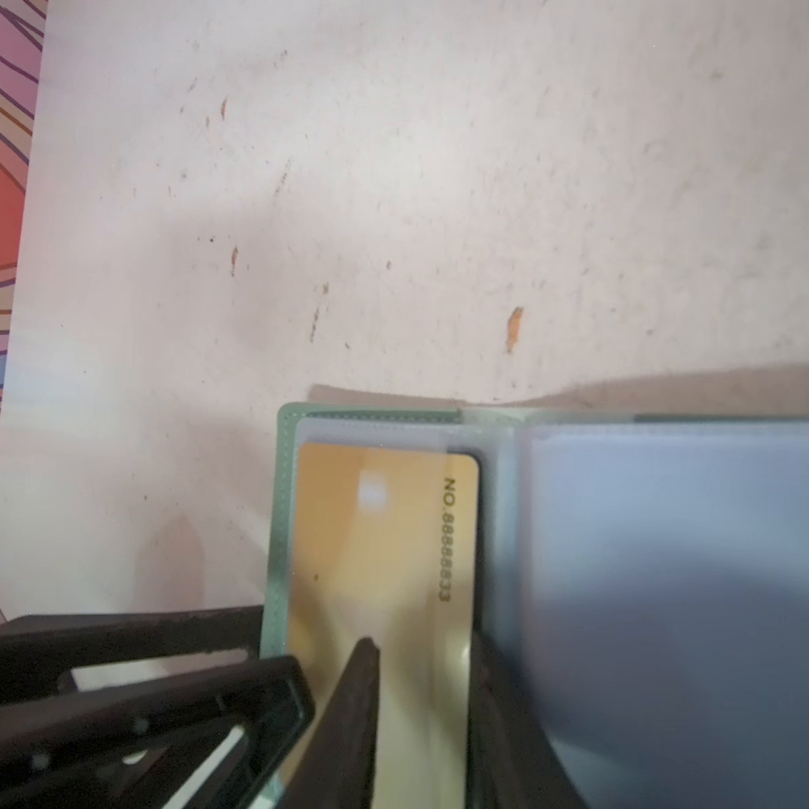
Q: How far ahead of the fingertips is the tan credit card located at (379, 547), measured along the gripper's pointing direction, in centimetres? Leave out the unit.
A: 1.8
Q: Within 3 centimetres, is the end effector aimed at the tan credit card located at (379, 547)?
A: Yep
